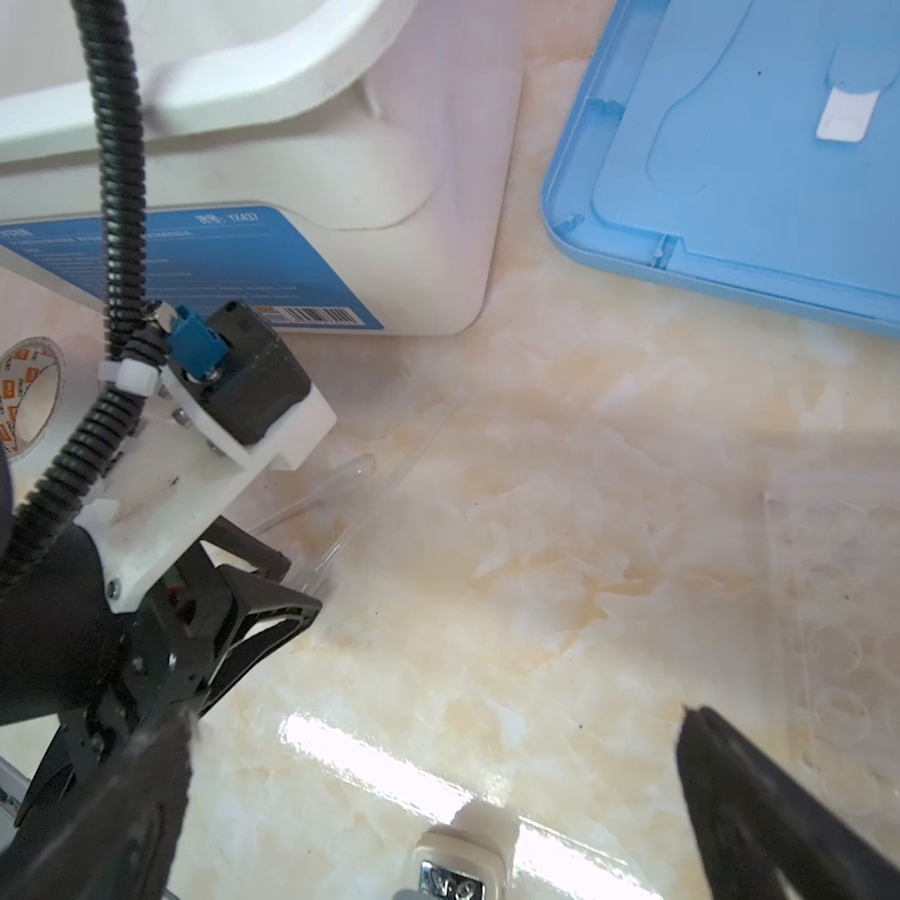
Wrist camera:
How much approach distance remains between the fingertips and the tape roll at pixel (39, 385)? Answer: For the fingertips to be even with the tape roll at pixel (39, 385), the arm must advance 11.9 inches.
How far forward, along the gripper's axis, is the blue lid at pixel (889, 166) from the tips of the jaws? Answer: In the gripper's forward direction, the gap from the tips to the blue lid at pixel (889, 166) measures 7.3 inches.
How much left-right adjustment before the fingers are lined up with the blue lid at pixel (889, 166)? Answer: The left/right displacement of the blue lid at pixel (889, 166) relative to the tool tip is 8.0 inches right.
How far left/right must the TCP travel to sit in line with the tape roll at pixel (39, 385)? Answer: The side offset from the fingertips to the tape roll at pixel (39, 385) works out to 11.6 inches left.
Going by the picture from the wrist, should the gripper shift up or shift down to point at the blue lid at pixel (889, 166)? Answer: Pointing the TCP at the blue lid at pixel (889, 166) means moving it in the image up.
